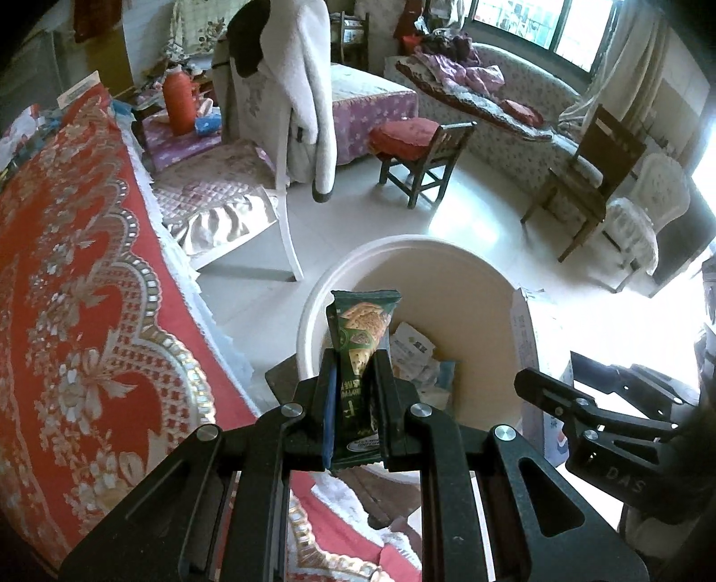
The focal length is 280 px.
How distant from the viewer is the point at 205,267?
106.6 centimetres

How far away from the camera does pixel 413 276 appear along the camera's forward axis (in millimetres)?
358

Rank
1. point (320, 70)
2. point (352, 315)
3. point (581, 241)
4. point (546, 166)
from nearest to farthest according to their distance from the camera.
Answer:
point (352, 315)
point (320, 70)
point (581, 241)
point (546, 166)

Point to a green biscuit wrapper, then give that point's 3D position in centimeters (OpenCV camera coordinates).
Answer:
[360, 331], at (0.3, 1.7, 11.8)

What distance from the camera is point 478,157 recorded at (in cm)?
179.5

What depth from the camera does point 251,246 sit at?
3.770ft

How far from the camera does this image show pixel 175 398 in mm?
156

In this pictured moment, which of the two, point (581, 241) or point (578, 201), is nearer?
point (578, 201)

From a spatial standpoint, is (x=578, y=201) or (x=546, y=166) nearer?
(x=578, y=201)

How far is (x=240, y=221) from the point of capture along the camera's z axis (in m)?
0.669

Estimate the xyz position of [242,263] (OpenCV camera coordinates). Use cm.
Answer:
(-47.3, -12.3, 110.0)

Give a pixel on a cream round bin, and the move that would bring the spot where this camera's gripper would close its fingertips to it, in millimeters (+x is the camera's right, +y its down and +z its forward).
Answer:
(461, 260), offset (131, -75, 188)

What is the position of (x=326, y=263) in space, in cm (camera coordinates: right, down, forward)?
(-11.7, -12.1, 114.4)

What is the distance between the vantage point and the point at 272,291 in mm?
1054

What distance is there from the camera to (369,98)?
120.9cm

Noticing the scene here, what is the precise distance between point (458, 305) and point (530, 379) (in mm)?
253

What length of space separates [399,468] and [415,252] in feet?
0.921

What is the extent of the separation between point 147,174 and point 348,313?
30.33 inches

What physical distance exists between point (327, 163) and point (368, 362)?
0.658 meters

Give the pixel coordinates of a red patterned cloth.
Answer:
(76, 291)

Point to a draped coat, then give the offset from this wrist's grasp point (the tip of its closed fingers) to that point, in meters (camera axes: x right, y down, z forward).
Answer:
(304,90), offset (-0.098, -0.438, 0.305)

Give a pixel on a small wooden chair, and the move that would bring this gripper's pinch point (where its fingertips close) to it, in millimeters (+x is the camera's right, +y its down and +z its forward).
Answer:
(421, 152), offset (298, -657, 960)
